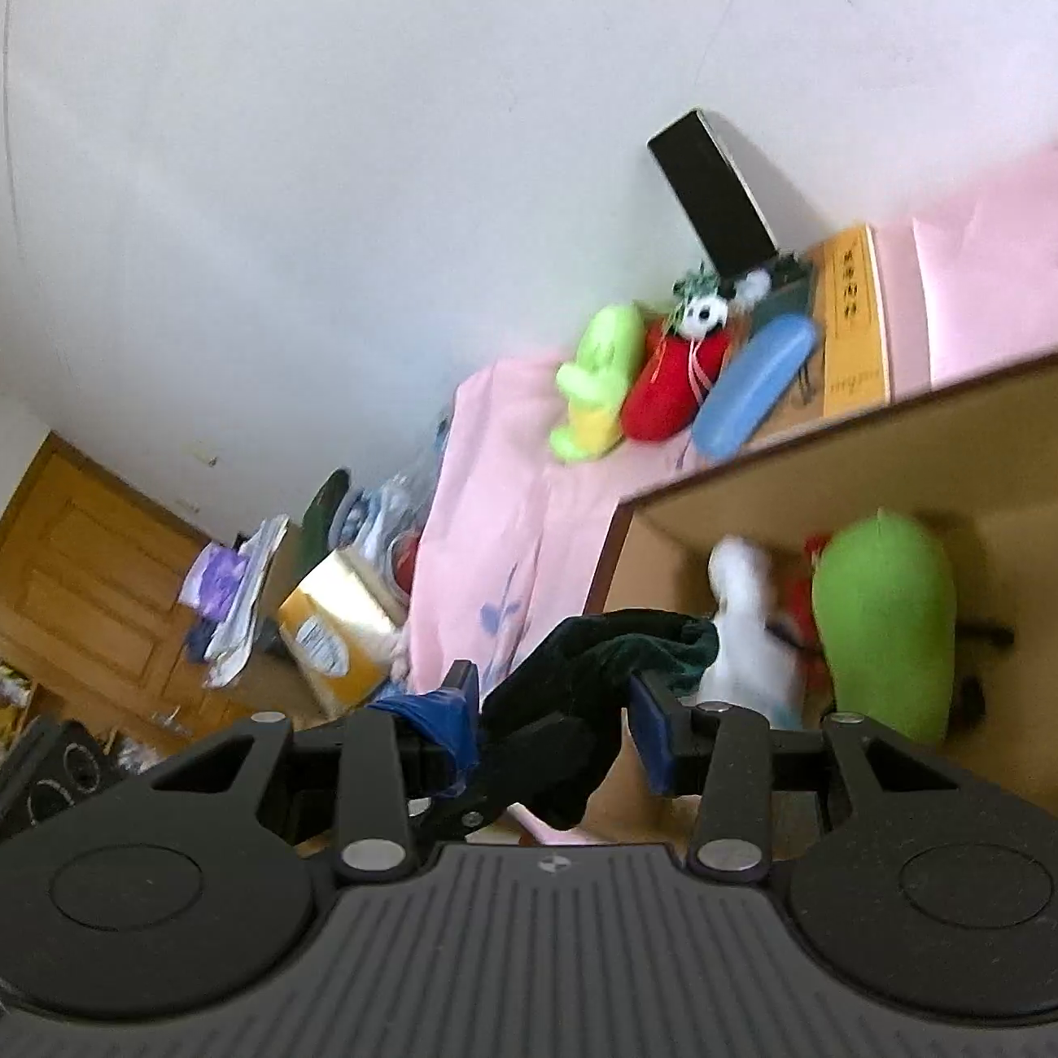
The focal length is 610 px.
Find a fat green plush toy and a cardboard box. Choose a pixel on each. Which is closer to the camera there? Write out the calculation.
Fat green plush toy: pixel (596, 380), depth ≈ 61.7 cm
Cardboard box: pixel (1035, 468), depth ≈ 24.2 cm
Comparison: 24.2 < 61.7
Closer to the camera: cardboard box
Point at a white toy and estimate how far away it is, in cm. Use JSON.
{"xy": [754, 670], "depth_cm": 32.4}
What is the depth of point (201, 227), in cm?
76.0
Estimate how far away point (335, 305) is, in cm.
85.2
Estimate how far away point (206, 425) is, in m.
1.359
